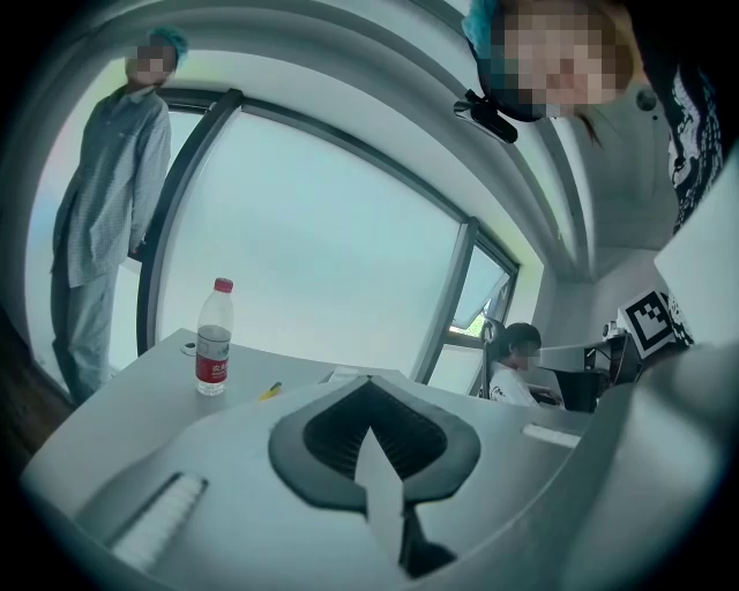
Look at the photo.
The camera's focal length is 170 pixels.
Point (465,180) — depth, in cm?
approximately 78.5 centimetres
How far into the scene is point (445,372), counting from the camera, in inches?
approximately 55.9 inches
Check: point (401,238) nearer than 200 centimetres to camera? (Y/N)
Y
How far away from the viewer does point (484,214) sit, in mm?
approximately 1012 millimetres
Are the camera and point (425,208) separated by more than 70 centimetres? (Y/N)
Y
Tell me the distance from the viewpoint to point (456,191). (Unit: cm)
approximately 91.1 centimetres
